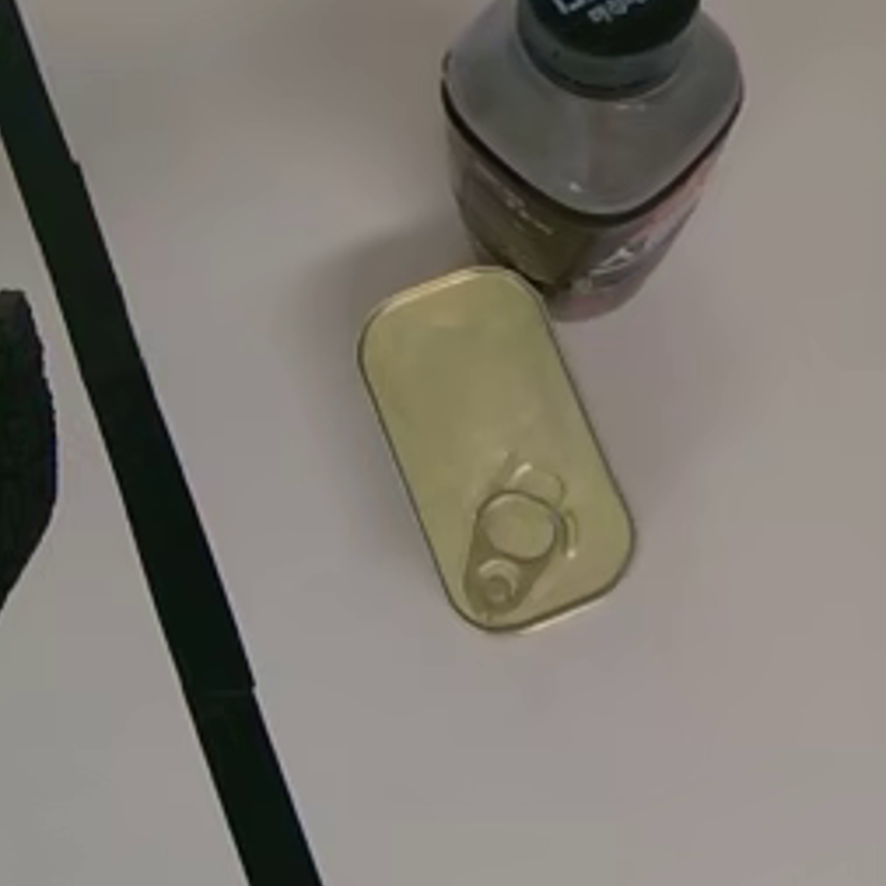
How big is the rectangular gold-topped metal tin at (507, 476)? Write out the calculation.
Physical size ≈ 9.9 cm
Opposite edges: (431, 281), (560, 611)
Size in pixels = √((560 - 431)² + (611 - 281)²) = 354 px
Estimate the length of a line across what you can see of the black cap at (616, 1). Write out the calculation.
Physical size ≈ 3.9 cm
Opposite edges: (520, 1), (698, 1)
Size in pixels = 698 - 520 = 178 px
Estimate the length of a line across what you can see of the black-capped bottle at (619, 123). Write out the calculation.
Physical size ≈ 6.9 cm
Opposite edges: (481, 16), (702, 188)
Size in pixels = √((702 - 481)² + (188 - 16)²) = 280 px
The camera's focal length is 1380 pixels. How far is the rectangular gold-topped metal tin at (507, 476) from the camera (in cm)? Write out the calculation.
Depth = focal length × physical size / size in pixels = 1380 × 9.9 / 354 = 38.6 cm
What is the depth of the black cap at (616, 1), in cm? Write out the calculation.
Depth = focal length × physical size / size in pixels = 1380 × 3.9 / 178 = 30.2 cm
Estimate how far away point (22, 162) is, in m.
0.446
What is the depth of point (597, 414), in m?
0.435
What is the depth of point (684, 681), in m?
0.411
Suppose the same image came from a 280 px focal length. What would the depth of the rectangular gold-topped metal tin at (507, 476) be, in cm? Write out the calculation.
Depth = focal length × physical size / size in pixels = 280 × 9.9 / 354 = 7.8 cm
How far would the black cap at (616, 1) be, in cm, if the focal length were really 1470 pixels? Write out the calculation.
Depth = focal length × physical size / size in pixels = 1470 × 3.9 / 178 = 32.2 cm
